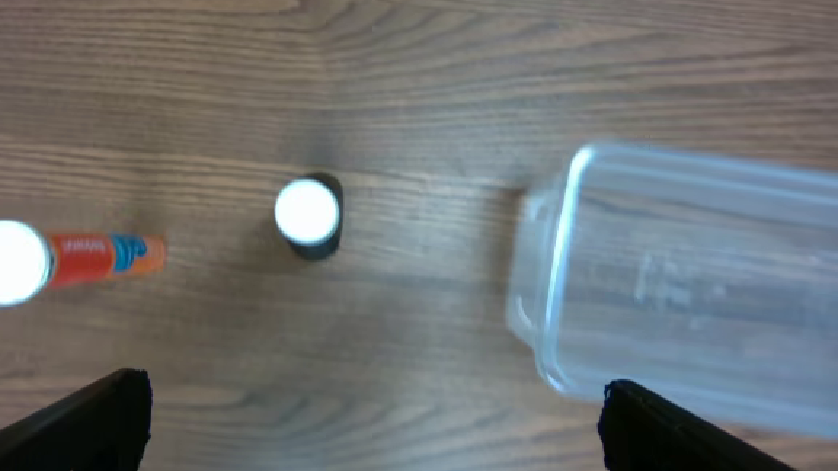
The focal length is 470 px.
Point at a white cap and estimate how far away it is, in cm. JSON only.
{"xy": [9, 256], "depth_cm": 19.7}
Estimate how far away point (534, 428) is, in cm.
33.3
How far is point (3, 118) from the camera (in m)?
0.329
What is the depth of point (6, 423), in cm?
32.5
